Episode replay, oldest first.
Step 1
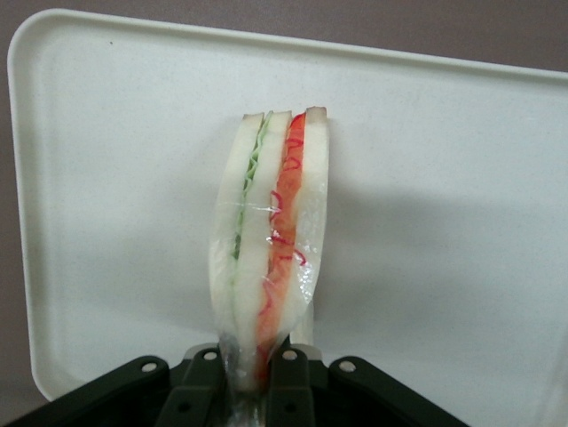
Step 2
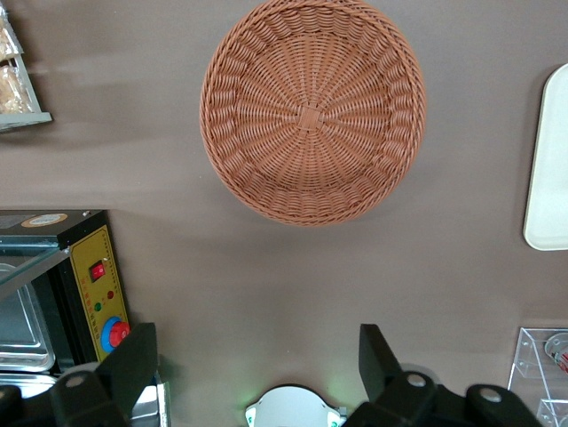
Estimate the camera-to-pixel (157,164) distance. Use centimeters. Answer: Approx. 54.5 cm
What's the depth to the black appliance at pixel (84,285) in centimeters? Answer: Approx. 51.7 cm
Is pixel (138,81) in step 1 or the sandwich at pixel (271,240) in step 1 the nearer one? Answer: The sandwich at pixel (271,240) in step 1
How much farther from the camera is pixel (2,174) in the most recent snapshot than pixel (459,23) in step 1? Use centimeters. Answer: 38.9 cm
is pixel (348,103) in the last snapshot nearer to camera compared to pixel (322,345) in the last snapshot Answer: Yep
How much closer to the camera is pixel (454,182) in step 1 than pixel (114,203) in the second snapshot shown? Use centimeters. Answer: 36.7 cm
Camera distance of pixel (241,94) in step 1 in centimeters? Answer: Approx. 20.1 cm
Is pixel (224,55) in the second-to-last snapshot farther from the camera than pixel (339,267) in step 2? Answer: Nope
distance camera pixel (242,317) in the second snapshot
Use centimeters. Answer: Approx. 62.5 cm
